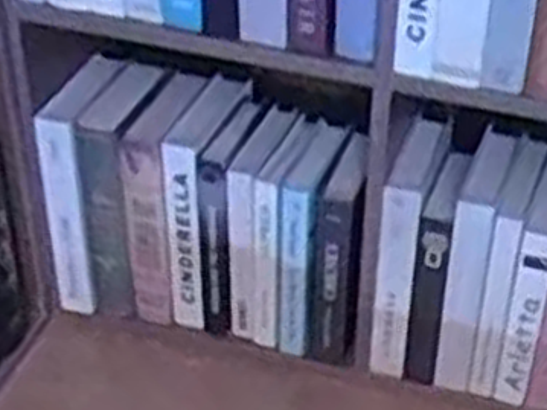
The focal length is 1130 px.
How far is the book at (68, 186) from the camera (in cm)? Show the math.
Endpoints: (92, 56), (67, 311)
Actual size ≈ 30.6 cm
Apparent size = √((92 − 67)² + (311 − 56)²) = 256 px
Depth = focal length × actual size / apparent size = 1130 × 30.6 / 256 = 135.1 cm
